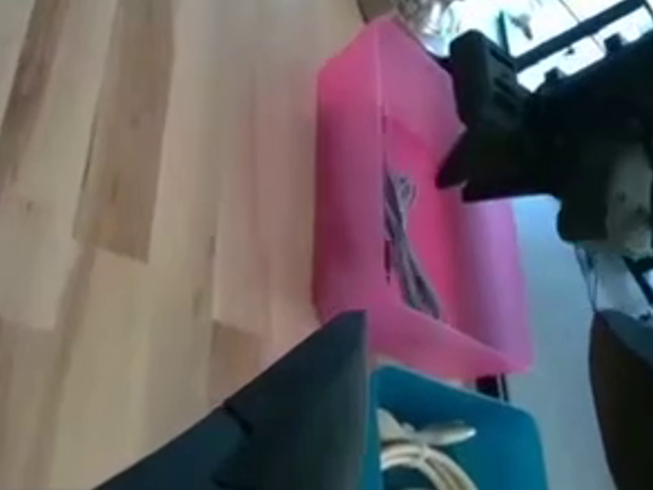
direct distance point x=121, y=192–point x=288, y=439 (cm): 35.8
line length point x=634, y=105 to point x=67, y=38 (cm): 31.4
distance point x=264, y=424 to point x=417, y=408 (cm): 41.0
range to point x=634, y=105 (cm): 37.3
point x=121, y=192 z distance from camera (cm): 40.7
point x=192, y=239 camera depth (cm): 43.3
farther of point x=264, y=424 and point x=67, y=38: point x=67, y=38
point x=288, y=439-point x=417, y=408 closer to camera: point x=288, y=439
